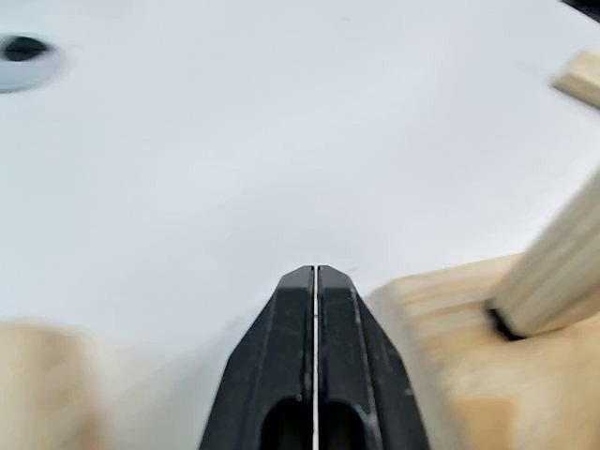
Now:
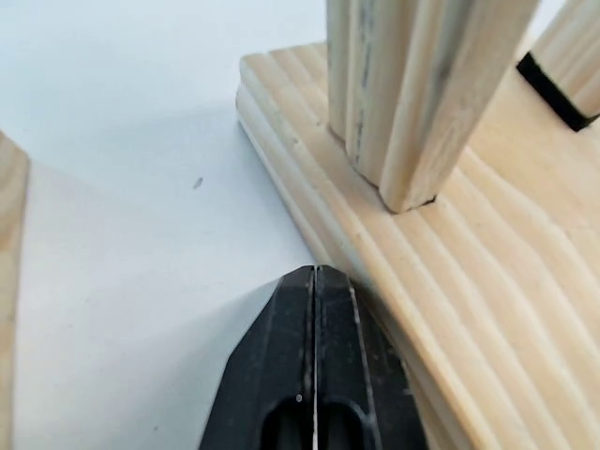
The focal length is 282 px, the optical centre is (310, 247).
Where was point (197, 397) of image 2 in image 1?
out of view
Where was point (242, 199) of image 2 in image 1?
hidden
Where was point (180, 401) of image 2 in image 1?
out of view
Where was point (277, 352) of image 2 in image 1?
on the gripper
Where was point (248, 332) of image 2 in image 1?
on the gripper
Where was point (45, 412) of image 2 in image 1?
out of view
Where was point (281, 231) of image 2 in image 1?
hidden
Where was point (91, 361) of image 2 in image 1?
out of view
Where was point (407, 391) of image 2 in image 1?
on the gripper
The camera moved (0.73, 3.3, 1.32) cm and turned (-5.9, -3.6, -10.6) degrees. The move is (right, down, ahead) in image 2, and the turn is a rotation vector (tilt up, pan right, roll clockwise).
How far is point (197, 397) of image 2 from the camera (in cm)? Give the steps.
Match in image 1: out of view, so can't triangulate
Depth by eye ≈ 8.1 cm
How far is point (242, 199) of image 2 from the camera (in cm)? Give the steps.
Match in image 1: hidden, so can't triangulate
Depth by eye ≈ 10.8 cm
